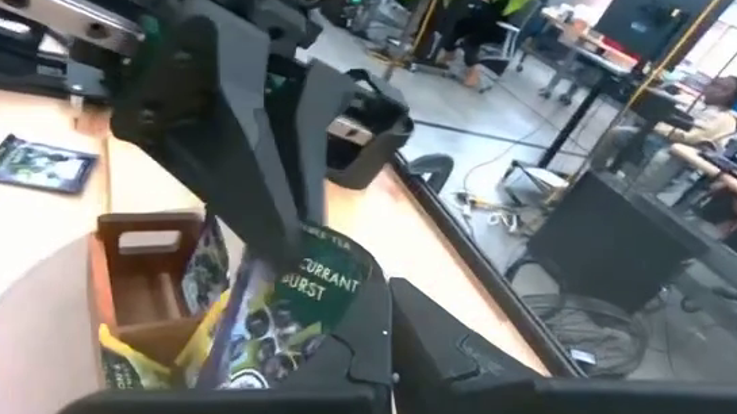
Q1. Which is the far one, the spot at [106, 260] or the spot at [244, 342]? Tell me briefly.
A1. The spot at [106, 260], I'd say.

Q2. Need the closer of the spot at [25, 175] and the spot at [403, 332] to the camera. Tell me briefly.
A2. Looks like the spot at [403, 332].

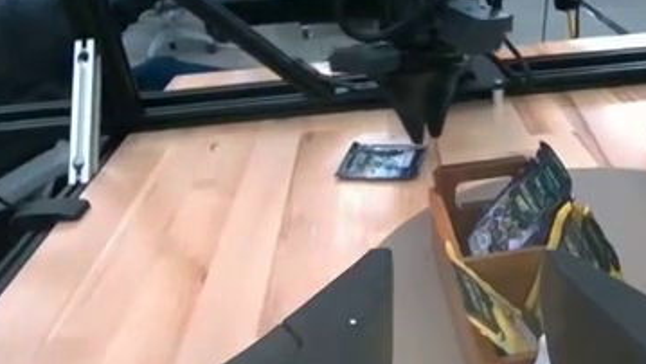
Q3. Which is the far one, the spot at [179, 128] or the spot at [555, 269]? Tell me briefly.
A3. The spot at [179, 128], I'd say.

Q4. Need the closer of the spot at [411, 35] and the spot at [107, 60] to the camera. Tell me briefly.
A4. Looks like the spot at [411, 35].

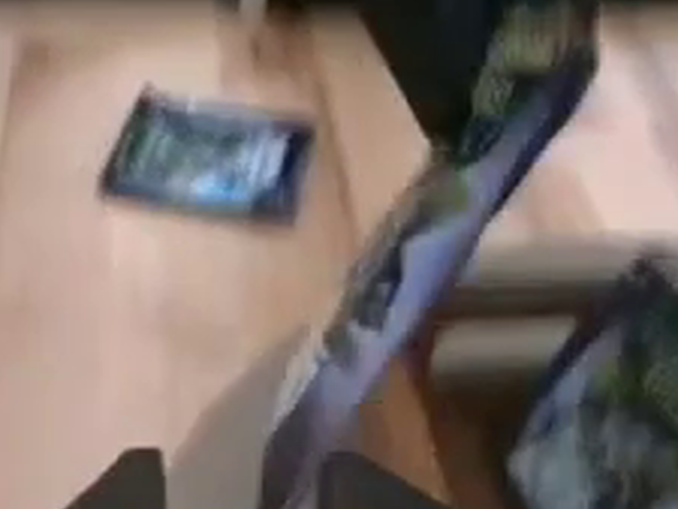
Q5. Which is the far one, the spot at [537, 10] or the spot at [498, 450]? Tell me briefly.
A5. The spot at [498, 450], I'd say.

Q6. Need the closer of the spot at [540, 112] and the spot at [206, 61] to the camera. Tell me briefly.
A6. Looks like the spot at [540, 112].

